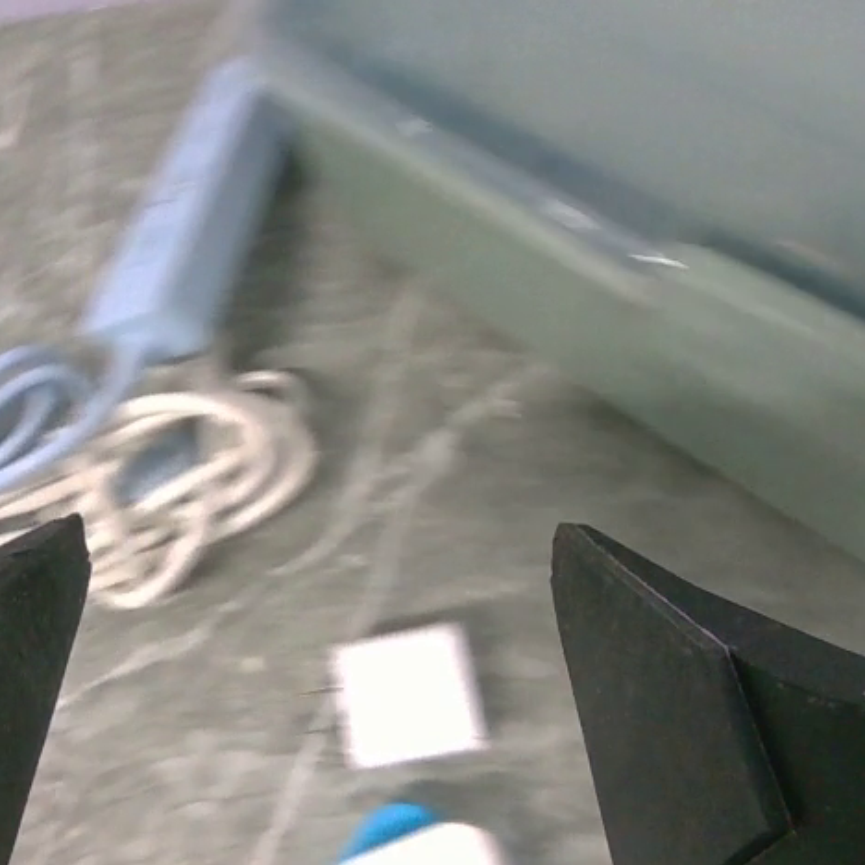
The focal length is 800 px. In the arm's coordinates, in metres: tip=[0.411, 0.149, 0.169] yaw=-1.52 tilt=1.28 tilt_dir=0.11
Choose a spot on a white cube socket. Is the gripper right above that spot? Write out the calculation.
White cube socket: pixel (403, 679)
Spot straight below the gripper: (413, 649)
Gap right in the image ≈ -0.004 m
Gap up in the image ≈ -0.010 m
Image right, in the arm's axes = (cos(yaw), sin(yaw)) = (cos(-1.52), sin(-1.52)) = (0.051, -0.999)
Image up, in the arm's axes = (-sin(yaw), cos(yaw)) = (0.999, 0.051)
Move = gap right · image right + gap up · image up = -0.004 · (0.051, -0.999) + (-0.010) · (0.999, 0.051) = (-0.010, 0.003) m
Goal = tip + move = (0.411, 0.149) + (-0.010, 0.003) = (0.401, 0.152) m
Length of the move = √((-0.010)² + 0.003²) = 0.010 m
Lined up (within 0.02 m)? 0.010 < 0.02, so yes
